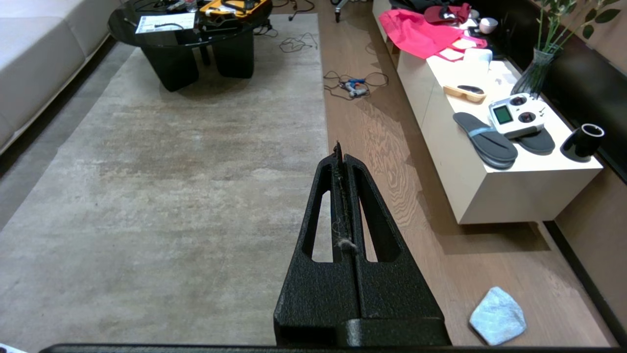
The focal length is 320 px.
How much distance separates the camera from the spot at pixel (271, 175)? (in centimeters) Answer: 150.6 centimeters
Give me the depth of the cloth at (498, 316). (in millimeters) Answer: 1027 millimeters
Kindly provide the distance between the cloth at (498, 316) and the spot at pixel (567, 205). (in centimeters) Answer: 52.5 centimeters
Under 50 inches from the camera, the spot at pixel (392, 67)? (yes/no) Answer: No
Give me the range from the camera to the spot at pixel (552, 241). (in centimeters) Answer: 126.3 centimeters
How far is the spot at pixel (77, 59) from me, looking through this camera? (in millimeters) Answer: 1907 millimeters
